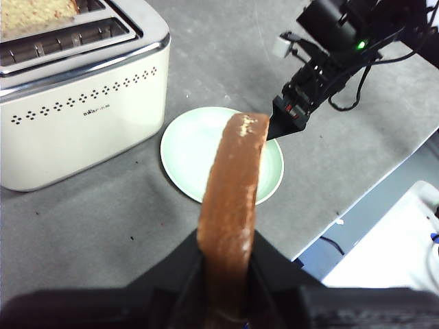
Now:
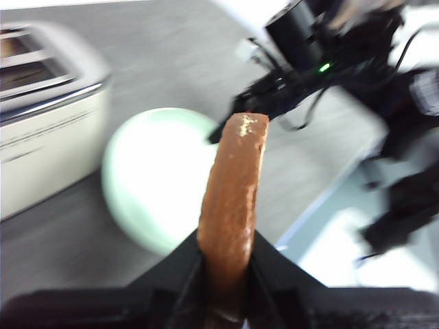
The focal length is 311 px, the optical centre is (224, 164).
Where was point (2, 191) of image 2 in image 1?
[75, 146]
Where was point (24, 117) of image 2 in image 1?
[92, 74]
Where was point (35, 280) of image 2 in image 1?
[105, 229]
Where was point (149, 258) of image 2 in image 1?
hidden
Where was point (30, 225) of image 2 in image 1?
[101, 180]
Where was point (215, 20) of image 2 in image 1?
out of view
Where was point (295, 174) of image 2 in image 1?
[363, 141]
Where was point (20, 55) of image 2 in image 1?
[87, 15]
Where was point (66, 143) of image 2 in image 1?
[131, 102]
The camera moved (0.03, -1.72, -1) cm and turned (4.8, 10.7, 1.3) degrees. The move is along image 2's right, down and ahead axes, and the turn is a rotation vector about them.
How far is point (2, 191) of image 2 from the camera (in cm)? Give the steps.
Match in image 1: (75, 146)
Lens distortion: small
Without the rotation = (75, 146) rotated by (-4.8, -10.7, -1.3) degrees = (-4, 176)
Disparity in y = 176 - 191 = -15 px
Pixels from centre = 176 - 164 = 12 px
Depth = (focal length * move down - pixels from centre * move ahead) / disparity = (311 * (-1.72) - 12 * (-1)) / (-15) = (-534.92 - (-12)) / (-15) = -522.92 / (-15) = 34.9 cm
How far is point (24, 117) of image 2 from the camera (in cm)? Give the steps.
Match in image 1: (92, 74)
Lens distortion: small
Without the rotation = (92, 74) rotated by (-4.8, -10.7, -1.3) degrees = (18, 98)
Disparity in y = 98 - 117 = -19 px
Pixels from centre = 98 - 164 = -66 px
Depth = (focal length * move down - pixels from centre * move ahead) / disparity = (311 * (-1.72) - (-66) * (-1)) / (-19) = (-534.92 - 66) / (-19) = -600.92 / (-19) = 31.6 cm
